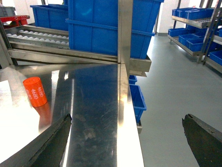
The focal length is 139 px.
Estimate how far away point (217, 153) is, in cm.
7.0
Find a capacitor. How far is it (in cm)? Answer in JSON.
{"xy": [35, 92], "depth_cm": 40.4}
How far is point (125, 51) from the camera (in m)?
0.70
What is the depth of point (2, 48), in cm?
69.3
